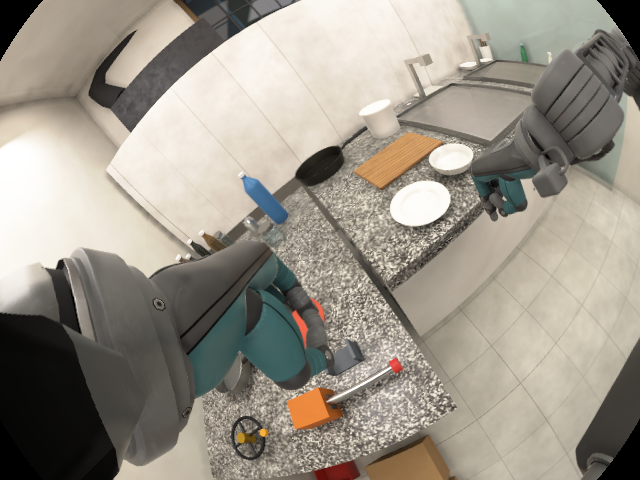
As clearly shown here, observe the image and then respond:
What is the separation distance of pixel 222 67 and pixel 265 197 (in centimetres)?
79.8

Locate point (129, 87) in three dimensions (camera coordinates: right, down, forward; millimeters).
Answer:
(-1242, -995, 801)

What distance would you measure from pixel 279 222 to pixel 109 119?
1.654m

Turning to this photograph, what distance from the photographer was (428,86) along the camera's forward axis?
1240mm

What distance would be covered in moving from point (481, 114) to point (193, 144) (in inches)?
59.57

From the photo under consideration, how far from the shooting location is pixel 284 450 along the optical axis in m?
0.404

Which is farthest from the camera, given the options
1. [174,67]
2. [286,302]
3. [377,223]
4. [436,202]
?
[174,67]

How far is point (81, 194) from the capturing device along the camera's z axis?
662mm

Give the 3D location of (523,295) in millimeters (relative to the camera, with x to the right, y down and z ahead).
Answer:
(1207, 329, 886)

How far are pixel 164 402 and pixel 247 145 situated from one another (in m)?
1.331

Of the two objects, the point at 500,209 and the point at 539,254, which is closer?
the point at 500,209

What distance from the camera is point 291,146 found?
49.08 inches

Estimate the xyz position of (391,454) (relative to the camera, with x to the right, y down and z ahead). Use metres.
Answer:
(0.348, 1.044, 0.671)

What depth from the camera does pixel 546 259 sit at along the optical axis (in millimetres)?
877

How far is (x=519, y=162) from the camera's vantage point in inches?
6.03

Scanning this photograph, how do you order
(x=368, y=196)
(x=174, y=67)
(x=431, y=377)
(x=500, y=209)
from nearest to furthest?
(x=500, y=209), (x=431, y=377), (x=368, y=196), (x=174, y=67)

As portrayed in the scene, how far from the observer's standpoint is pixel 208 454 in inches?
18.25

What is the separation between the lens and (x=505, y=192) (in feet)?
0.634

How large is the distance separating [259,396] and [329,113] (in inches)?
56.85

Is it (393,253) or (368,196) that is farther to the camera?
(368,196)

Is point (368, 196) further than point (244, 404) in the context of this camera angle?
Yes

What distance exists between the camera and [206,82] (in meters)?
0.879

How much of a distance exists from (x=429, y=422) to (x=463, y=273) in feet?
2.481
